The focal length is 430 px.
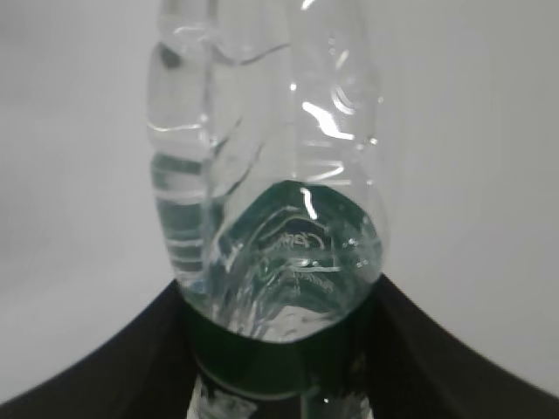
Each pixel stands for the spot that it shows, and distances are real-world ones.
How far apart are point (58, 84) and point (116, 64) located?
0.057 metres

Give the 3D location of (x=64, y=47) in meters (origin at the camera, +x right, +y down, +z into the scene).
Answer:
(-0.135, -0.091, 0.269)

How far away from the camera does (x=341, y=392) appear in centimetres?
10.5

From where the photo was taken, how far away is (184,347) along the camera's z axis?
0.098 meters

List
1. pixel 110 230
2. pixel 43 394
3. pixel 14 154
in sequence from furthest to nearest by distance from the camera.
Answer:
pixel 110 230 → pixel 14 154 → pixel 43 394

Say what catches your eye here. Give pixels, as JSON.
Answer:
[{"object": "bottle", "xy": [262, 202]}]

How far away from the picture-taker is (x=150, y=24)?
1.135ft

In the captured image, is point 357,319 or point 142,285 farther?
point 142,285

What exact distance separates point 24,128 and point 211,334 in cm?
21.0

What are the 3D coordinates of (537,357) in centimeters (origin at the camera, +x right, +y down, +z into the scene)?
(19.8, 12.7, 33.4)

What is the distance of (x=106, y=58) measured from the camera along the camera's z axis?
30.5 cm

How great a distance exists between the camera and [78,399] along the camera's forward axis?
6.3cm

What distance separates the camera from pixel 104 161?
0.313 m

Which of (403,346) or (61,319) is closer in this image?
(403,346)

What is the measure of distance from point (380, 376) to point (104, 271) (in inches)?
11.01

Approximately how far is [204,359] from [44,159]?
214mm

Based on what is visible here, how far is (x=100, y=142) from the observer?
30.6cm

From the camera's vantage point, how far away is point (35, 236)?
0.862ft
